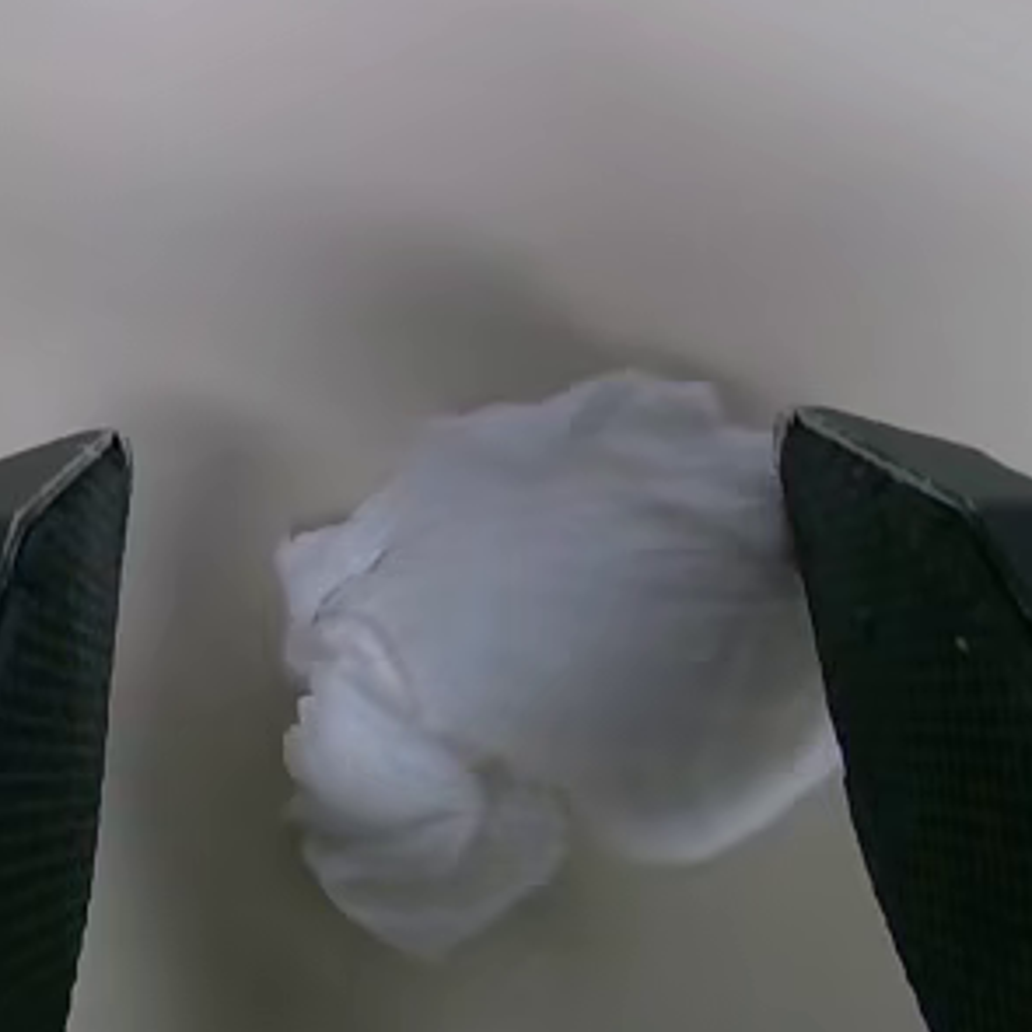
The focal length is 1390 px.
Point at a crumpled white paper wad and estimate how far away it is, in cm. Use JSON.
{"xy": [575, 638], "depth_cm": 9.8}
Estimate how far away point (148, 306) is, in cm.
13.3
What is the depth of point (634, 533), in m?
0.099
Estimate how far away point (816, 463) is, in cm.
9.4
